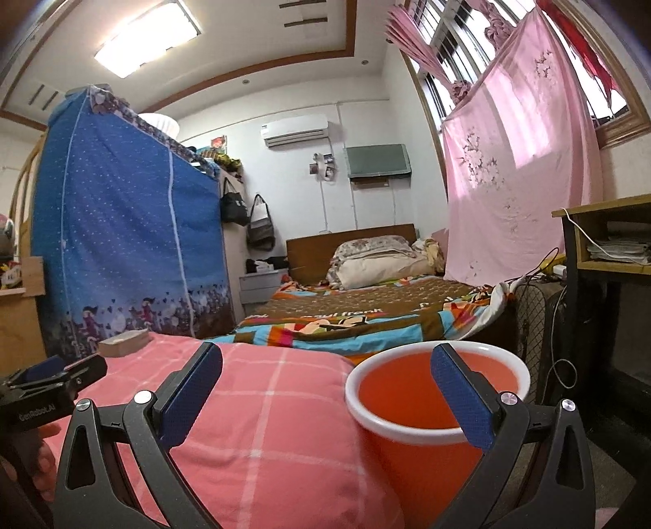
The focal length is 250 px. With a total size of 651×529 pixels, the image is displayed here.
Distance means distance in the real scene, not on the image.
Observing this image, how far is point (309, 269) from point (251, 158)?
157.0cm

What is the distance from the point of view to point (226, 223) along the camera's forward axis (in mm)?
2188

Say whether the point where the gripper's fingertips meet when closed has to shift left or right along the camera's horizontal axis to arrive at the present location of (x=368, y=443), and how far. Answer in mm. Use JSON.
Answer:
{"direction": "right", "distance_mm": 52}

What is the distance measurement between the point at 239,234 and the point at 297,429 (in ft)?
8.143

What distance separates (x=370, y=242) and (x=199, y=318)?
159.9 centimetres

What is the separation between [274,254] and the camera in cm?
281.2

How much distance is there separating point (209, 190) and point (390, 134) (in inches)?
86.58

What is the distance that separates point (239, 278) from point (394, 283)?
57.11 inches

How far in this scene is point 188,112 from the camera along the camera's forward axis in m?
2.809

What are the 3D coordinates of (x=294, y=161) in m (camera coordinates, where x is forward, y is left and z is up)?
(2.768, 0.333, 1.305)

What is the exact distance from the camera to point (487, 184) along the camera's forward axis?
3.957ft

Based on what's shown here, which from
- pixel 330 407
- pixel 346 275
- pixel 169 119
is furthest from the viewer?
pixel 346 275

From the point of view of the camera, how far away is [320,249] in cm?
268.1

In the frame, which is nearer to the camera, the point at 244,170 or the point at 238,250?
the point at 238,250

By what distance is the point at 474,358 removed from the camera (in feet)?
1.214

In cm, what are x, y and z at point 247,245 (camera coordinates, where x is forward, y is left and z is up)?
(273.8, 84.5, 29.5)

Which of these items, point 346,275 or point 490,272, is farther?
point 346,275

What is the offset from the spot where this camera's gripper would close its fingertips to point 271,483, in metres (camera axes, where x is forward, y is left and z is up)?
(0.024, 0.045, -0.144)

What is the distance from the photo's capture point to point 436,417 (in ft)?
1.343

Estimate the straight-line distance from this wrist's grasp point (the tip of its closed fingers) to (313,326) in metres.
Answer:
0.729

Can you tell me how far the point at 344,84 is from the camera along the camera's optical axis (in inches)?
105.07

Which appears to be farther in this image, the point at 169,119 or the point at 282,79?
the point at 282,79

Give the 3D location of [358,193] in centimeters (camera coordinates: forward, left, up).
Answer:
(273.6, -40.3, 88.8)

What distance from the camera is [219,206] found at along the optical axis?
2008mm

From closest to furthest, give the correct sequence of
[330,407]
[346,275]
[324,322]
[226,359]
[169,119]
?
[330,407] → [226,359] → [324,322] → [169,119] → [346,275]

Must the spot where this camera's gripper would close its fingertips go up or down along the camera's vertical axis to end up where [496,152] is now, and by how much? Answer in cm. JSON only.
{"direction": "up", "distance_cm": 69.9}

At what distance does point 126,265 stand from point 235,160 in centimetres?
223.0
